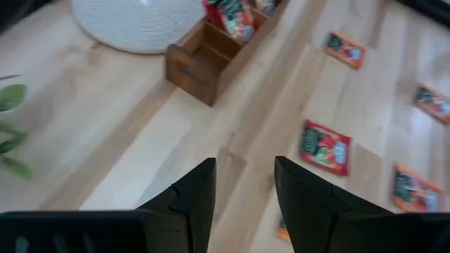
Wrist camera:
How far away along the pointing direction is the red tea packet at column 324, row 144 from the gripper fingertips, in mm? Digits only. 198
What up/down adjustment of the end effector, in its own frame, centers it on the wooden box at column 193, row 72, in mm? up by 25
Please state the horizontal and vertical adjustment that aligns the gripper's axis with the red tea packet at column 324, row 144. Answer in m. right by 0.128 / down by 0.075
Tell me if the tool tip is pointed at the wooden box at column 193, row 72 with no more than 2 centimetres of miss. Nope.
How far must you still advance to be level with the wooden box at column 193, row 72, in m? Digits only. 0.184
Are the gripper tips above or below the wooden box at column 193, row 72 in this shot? Below.
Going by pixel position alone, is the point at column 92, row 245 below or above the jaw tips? Below.
